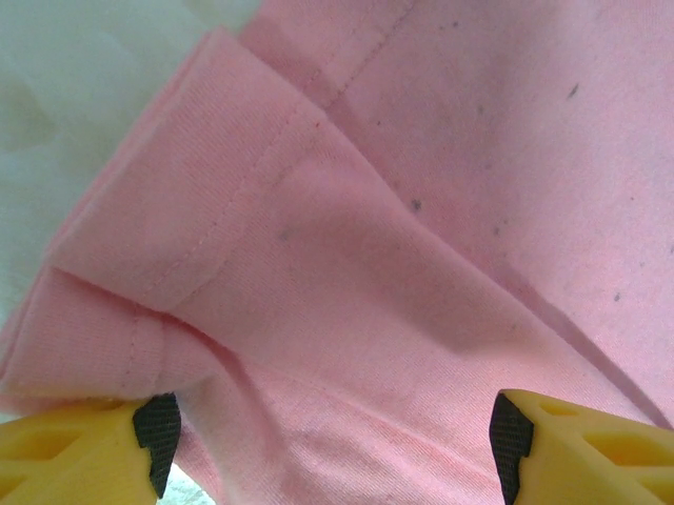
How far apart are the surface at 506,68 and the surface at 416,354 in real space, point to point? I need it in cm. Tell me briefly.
About 7.6 cm, straight-line.

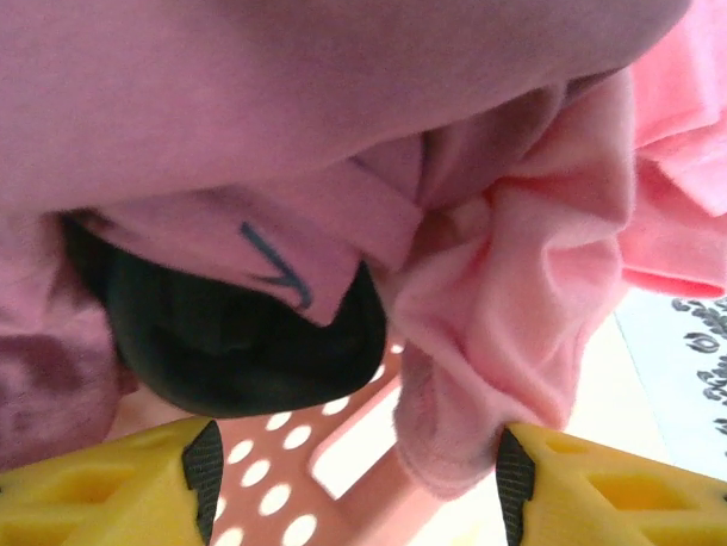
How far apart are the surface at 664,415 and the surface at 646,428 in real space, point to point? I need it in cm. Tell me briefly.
About 1.3 cm, straight-line.

